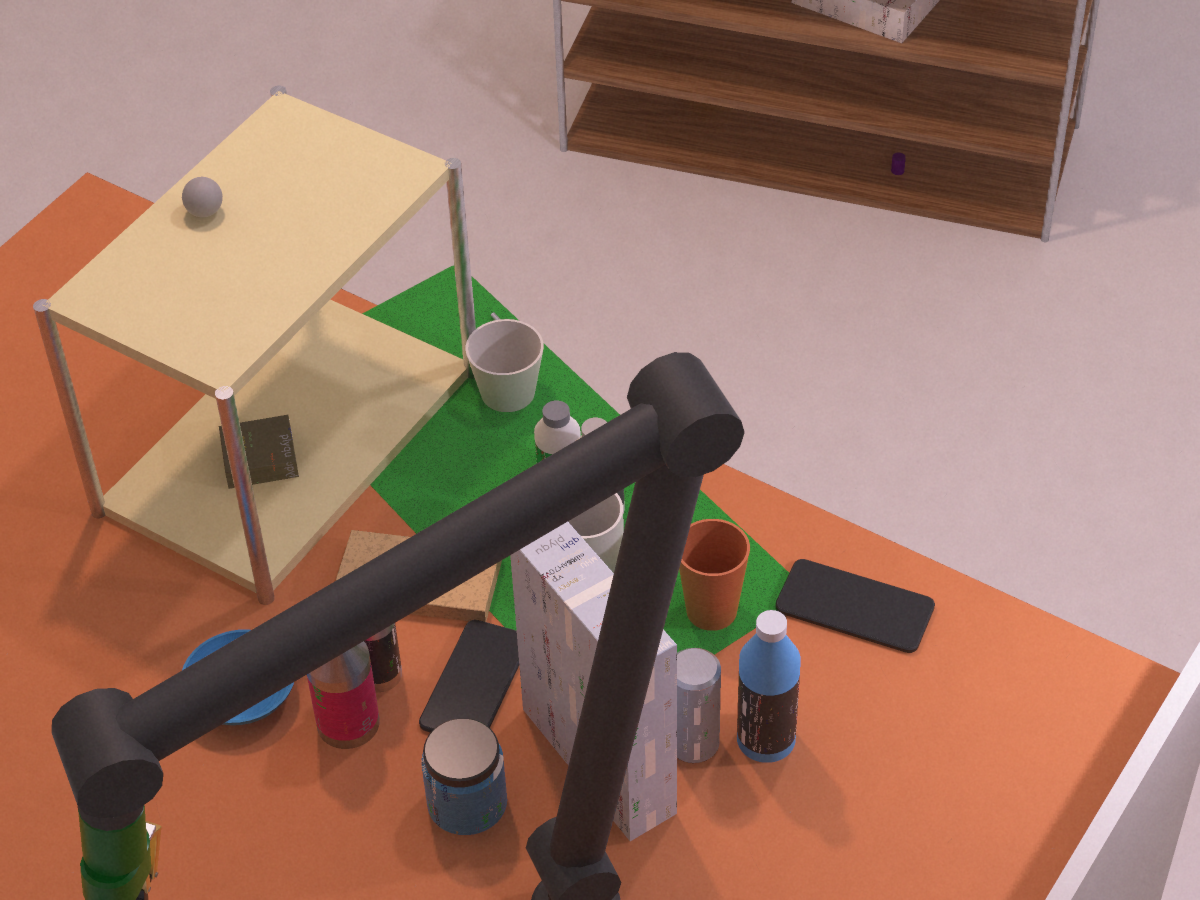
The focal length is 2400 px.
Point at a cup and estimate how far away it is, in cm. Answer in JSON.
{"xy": [713, 572], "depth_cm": 259.5}
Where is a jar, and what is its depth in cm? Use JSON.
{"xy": [464, 777], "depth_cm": 234.5}
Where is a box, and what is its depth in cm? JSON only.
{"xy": [265, 450], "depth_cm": 271.2}
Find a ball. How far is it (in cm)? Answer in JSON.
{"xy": [202, 197], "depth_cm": 252.3}
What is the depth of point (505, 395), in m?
2.773
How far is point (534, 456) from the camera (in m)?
2.756
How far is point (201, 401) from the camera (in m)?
2.804
